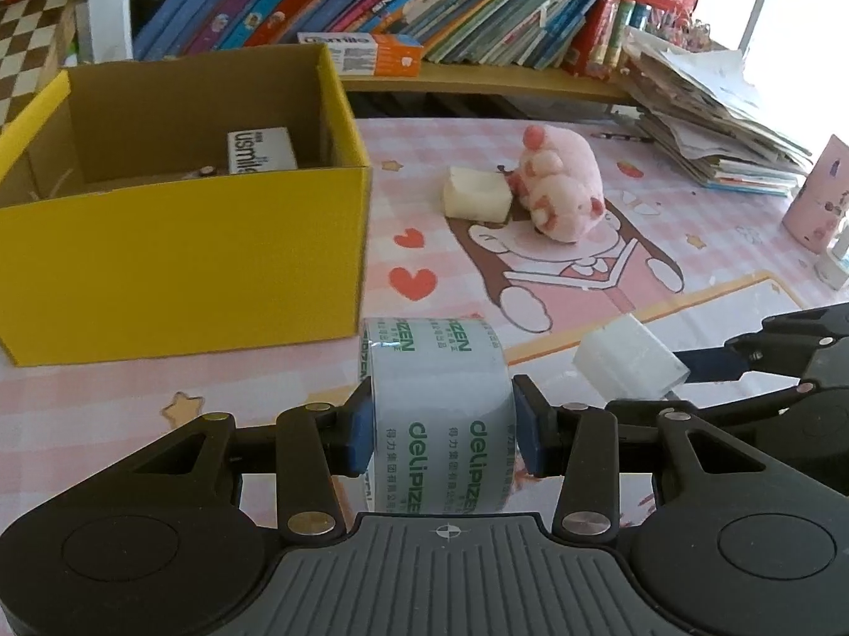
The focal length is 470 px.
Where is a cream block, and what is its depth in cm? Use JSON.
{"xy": [475, 195], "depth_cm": 38.7}
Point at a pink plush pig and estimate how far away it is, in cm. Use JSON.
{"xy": [559, 192], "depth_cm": 37.0}
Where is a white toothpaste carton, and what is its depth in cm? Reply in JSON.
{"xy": [261, 151], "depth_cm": 34.4}
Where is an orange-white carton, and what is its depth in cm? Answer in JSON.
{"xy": [358, 51], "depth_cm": 48.3}
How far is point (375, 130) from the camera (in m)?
0.491
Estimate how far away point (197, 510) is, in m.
0.057
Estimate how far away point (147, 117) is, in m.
0.322
